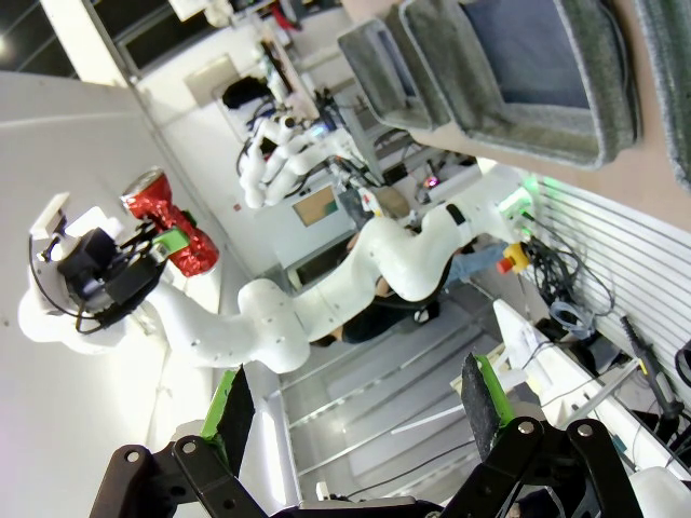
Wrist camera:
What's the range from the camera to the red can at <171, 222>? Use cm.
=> Estimated at 38.0 cm.
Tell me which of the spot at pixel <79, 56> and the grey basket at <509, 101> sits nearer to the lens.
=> That would be the grey basket at <509, 101>.
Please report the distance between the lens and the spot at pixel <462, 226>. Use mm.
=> Approximately 857 mm.
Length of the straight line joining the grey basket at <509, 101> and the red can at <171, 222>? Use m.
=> 0.472 m
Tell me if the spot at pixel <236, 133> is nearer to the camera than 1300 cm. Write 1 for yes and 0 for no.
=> 1
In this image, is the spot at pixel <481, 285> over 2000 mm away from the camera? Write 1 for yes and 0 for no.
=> 1
